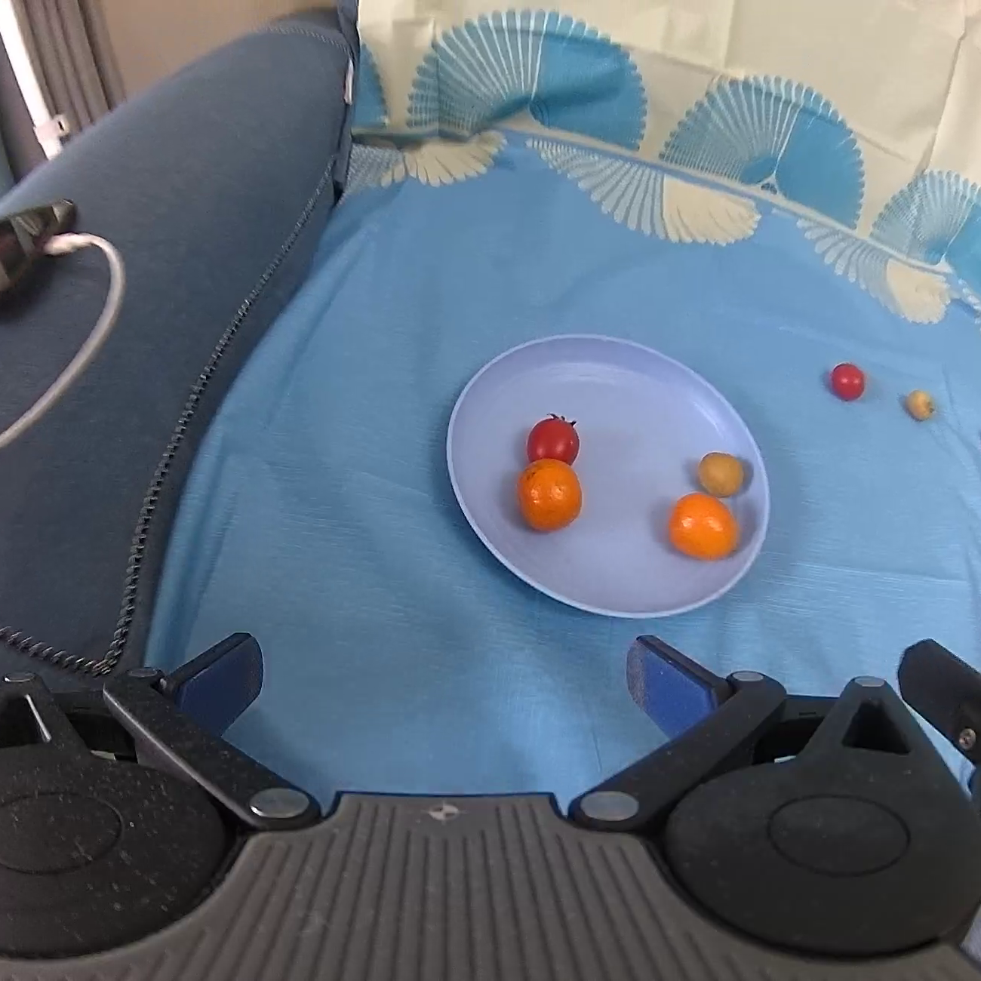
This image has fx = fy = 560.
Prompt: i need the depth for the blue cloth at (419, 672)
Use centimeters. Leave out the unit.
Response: 26.3

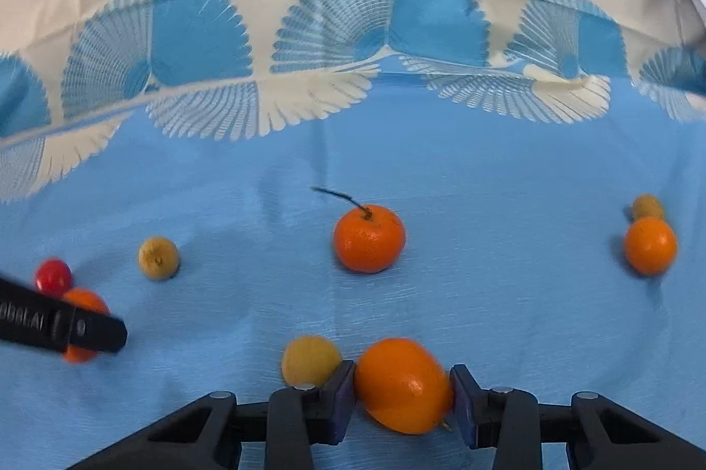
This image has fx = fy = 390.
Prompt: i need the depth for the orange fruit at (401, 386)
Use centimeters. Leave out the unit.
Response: 11.9

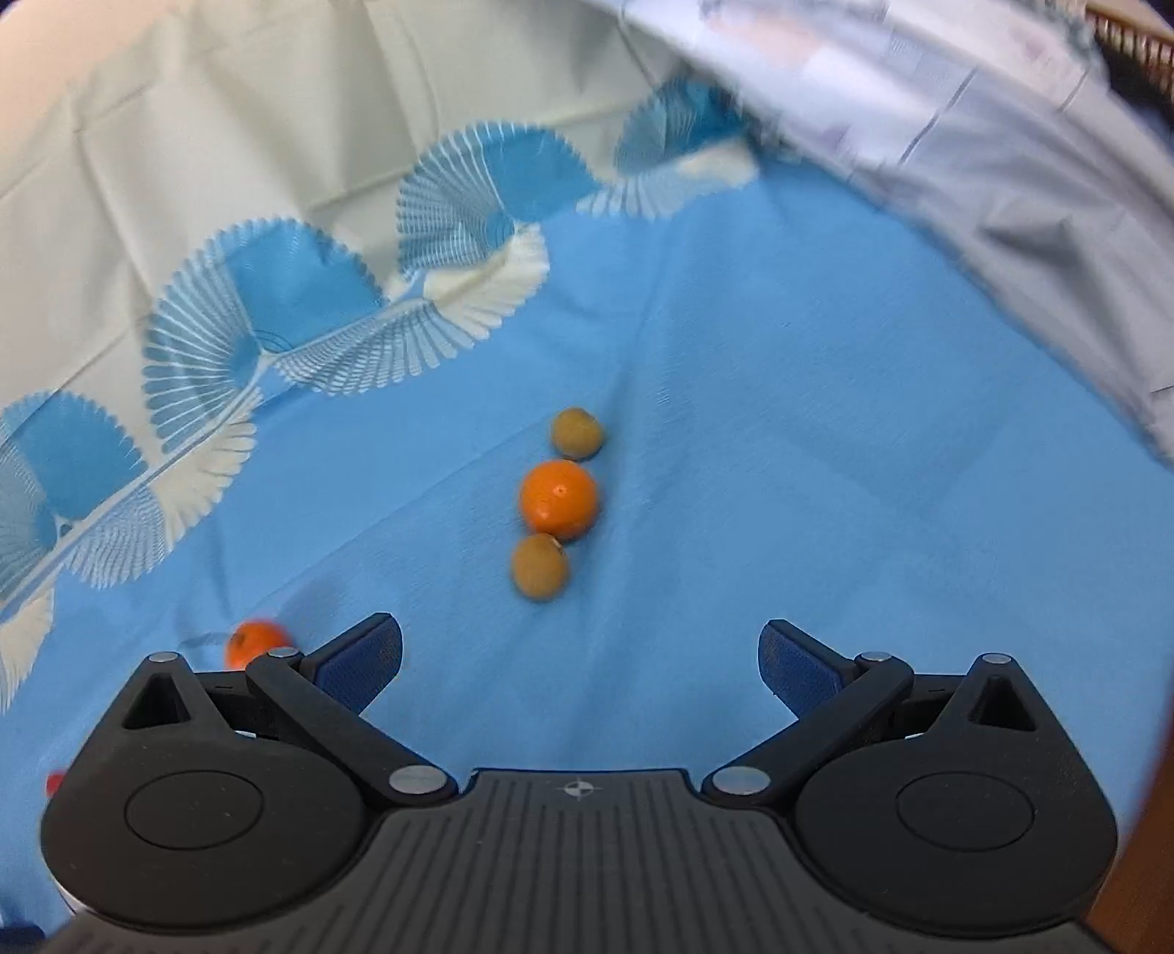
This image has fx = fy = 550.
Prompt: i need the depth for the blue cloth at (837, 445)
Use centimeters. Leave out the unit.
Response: 24.8

